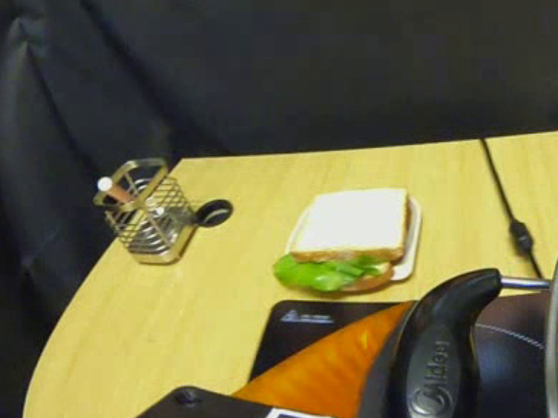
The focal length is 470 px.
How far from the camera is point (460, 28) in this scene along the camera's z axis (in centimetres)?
47.1

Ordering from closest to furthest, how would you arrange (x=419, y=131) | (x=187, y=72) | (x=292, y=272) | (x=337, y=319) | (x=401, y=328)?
(x=401, y=328), (x=337, y=319), (x=292, y=272), (x=419, y=131), (x=187, y=72)

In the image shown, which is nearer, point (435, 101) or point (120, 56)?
point (435, 101)

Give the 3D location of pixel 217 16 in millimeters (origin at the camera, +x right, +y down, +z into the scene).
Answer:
(-106, -286, 592)

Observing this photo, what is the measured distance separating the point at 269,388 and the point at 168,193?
1.471ft

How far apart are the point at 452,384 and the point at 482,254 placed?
1.080 feet

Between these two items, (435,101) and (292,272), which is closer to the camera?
(292,272)

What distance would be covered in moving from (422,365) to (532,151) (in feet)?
1.570

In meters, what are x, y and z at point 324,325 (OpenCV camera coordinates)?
(0.025, 0.097, 0.331)

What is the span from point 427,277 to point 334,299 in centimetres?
8.9

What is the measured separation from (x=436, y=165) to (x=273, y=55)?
0.282 meters

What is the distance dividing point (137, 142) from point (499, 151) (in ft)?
2.050

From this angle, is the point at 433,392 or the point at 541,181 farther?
the point at 541,181

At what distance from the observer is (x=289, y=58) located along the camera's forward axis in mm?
599

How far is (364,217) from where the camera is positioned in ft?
1.428

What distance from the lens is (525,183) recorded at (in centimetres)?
44.6

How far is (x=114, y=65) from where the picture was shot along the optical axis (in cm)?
74.5

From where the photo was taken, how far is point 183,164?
727mm

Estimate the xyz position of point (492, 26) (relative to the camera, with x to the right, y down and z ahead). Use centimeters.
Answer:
(24.4, -24.6, 45.3)

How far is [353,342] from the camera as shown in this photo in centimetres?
12.6

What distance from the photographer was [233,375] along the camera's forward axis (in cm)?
37.7

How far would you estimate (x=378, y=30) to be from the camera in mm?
517

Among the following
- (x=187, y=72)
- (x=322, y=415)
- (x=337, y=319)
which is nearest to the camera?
(x=322, y=415)
